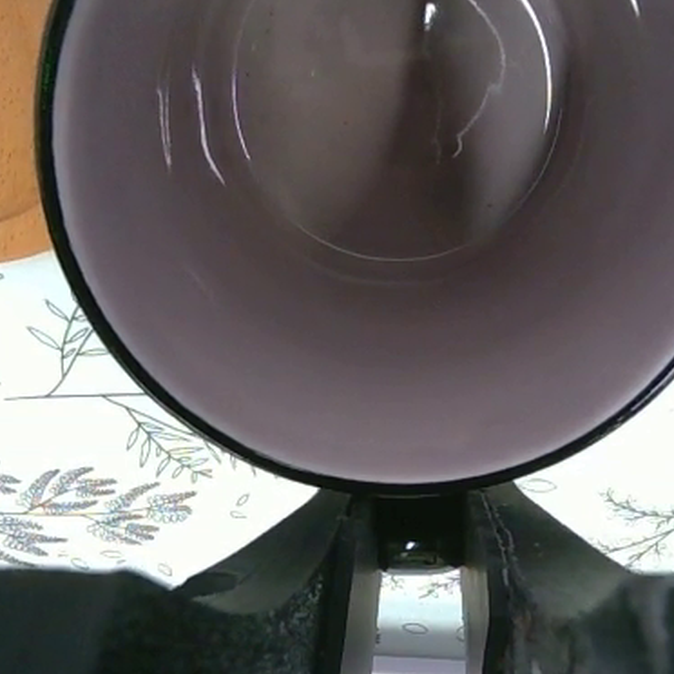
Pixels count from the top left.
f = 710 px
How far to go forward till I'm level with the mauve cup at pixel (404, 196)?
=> 3.6 centimetres
